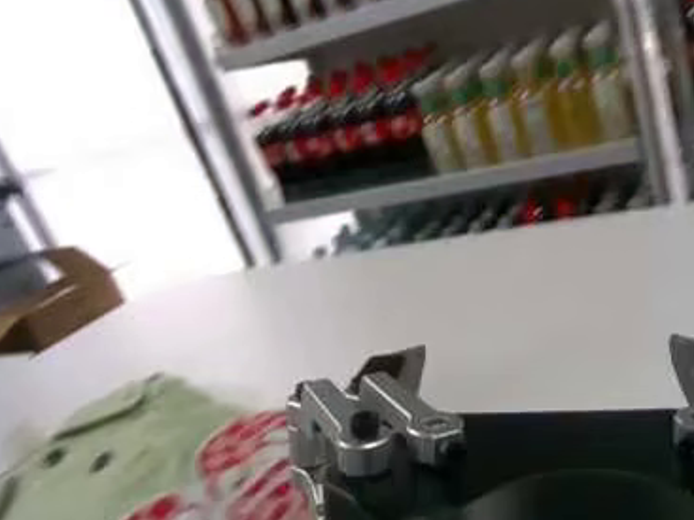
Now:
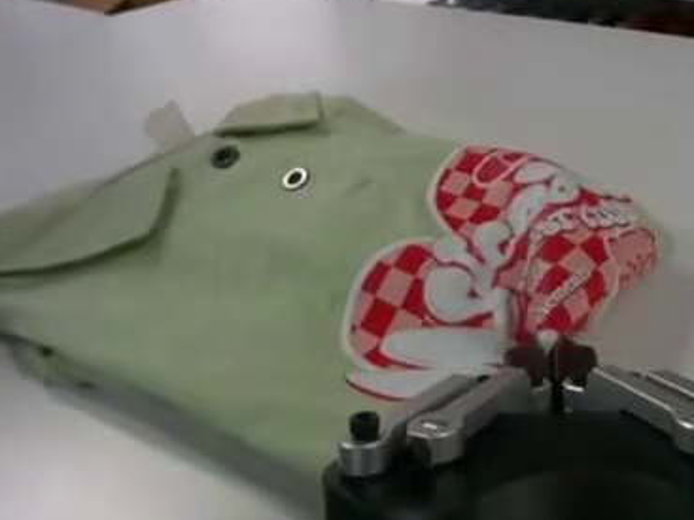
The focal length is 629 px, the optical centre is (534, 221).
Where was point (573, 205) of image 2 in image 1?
hidden
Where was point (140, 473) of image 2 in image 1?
out of view
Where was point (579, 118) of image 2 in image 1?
[506, 320]
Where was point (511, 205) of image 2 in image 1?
hidden
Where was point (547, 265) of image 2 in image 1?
hidden
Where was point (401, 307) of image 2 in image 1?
out of view
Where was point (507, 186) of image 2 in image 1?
hidden
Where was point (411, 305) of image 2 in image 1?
out of view
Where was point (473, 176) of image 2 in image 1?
hidden
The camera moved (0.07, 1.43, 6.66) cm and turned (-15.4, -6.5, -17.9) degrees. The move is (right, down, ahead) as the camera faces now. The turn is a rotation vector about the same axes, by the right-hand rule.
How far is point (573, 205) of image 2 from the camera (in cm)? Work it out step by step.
Match in image 1: hidden, so can't triangulate
Estimated depth: about 25.7 cm
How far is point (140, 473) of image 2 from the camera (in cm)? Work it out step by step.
Match in image 1: out of view, so can't triangulate
Estimated depth: about 21.6 cm
